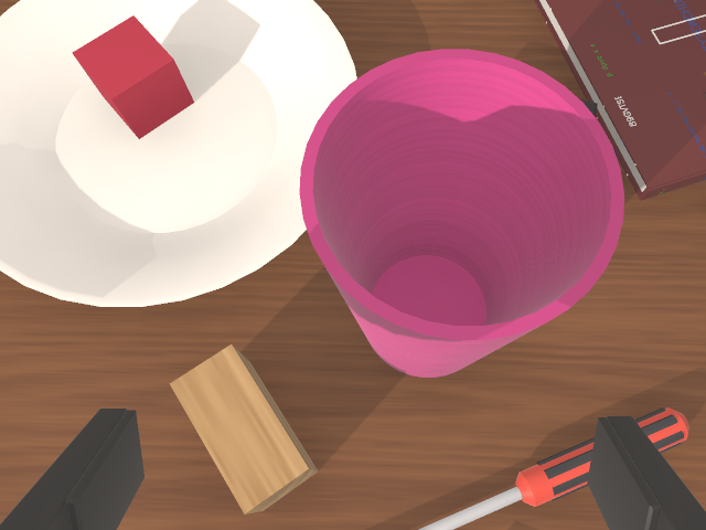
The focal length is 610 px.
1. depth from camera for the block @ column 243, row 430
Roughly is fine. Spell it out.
Twenty centimetres.
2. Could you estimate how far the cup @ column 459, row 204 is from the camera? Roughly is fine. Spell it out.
Twenty-one centimetres.
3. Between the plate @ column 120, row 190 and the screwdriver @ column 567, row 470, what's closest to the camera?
The screwdriver.
